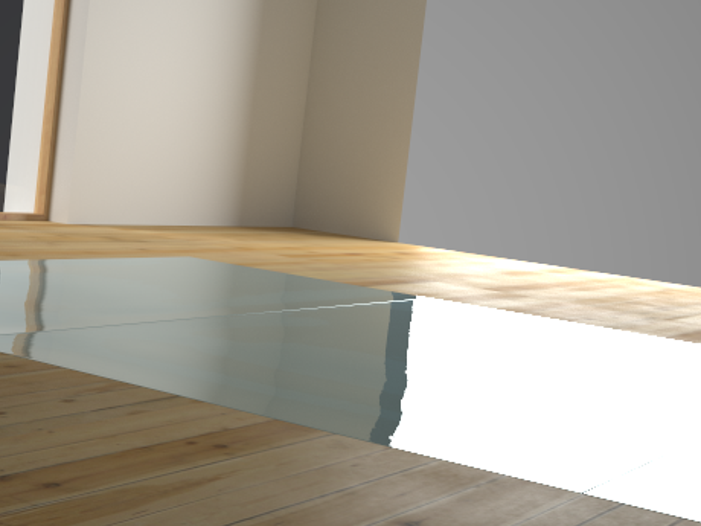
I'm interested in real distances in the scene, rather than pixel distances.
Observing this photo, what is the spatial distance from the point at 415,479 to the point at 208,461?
33 centimetres

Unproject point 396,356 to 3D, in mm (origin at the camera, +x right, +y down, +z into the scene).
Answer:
(116, 236, 3459)

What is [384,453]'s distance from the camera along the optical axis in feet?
7.60

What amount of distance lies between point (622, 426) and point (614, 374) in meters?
0.76

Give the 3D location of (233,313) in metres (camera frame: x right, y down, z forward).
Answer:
(-0.34, 0.15, 3.91)

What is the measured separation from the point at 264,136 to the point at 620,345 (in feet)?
13.3

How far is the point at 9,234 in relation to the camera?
5.62 meters

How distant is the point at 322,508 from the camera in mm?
1913

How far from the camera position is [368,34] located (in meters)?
8.08

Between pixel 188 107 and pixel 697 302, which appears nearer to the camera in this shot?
pixel 697 302

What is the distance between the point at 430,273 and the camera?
6.09m

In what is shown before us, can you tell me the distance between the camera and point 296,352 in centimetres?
331

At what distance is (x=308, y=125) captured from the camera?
829 centimetres

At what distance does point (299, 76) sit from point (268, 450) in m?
6.13

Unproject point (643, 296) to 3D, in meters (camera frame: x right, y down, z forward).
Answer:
(1.31, 0.15, 6.19)

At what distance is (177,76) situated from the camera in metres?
7.13

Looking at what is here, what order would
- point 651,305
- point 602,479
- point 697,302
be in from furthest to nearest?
point 697,302
point 651,305
point 602,479

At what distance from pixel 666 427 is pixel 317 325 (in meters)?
1.23

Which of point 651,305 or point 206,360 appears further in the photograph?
point 651,305

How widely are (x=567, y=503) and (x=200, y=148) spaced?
549 centimetres

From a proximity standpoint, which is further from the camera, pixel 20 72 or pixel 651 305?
pixel 20 72

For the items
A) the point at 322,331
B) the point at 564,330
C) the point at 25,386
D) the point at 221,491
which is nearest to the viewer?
the point at 221,491

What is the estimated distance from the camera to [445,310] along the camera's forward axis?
4.66 meters
